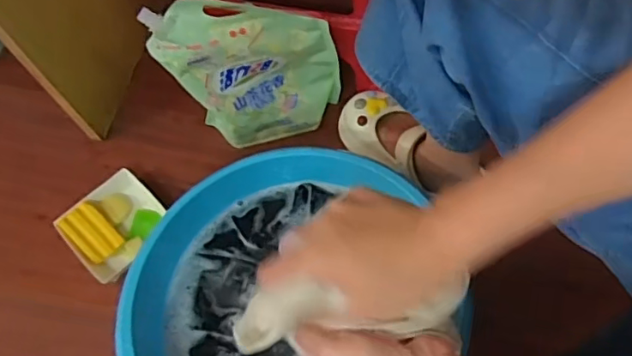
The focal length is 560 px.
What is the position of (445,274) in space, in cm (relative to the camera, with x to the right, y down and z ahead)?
(8.1, 6.0, 34.6)

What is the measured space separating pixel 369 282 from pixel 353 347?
0.046m

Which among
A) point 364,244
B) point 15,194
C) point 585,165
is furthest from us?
point 15,194

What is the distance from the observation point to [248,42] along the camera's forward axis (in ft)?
2.255

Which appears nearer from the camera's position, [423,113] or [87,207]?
[423,113]

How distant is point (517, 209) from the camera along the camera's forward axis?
324mm

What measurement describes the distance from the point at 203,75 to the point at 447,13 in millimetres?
398

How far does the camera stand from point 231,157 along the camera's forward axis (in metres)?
0.853

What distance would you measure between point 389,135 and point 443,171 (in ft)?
0.349

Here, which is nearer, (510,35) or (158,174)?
(510,35)

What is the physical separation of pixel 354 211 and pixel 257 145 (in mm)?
507

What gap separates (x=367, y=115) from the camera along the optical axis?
2.614 feet

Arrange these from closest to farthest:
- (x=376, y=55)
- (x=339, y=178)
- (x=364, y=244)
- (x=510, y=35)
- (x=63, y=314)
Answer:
(x=364, y=244)
(x=510, y=35)
(x=376, y=55)
(x=339, y=178)
(x=63, y=314)

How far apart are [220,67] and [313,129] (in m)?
0.195

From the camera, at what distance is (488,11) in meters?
0.398

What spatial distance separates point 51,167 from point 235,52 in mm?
374

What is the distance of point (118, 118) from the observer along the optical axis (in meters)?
0.893

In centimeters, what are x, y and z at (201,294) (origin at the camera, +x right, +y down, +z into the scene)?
(-13.6, 14.0, 68.6)

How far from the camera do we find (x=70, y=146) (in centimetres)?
89.0

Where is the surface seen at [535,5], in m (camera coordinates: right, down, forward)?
(0.154, -0.121, 0.382)

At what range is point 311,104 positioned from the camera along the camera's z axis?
0.823 m

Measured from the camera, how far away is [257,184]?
716 millimetres

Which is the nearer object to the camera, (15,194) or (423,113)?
(423,113)
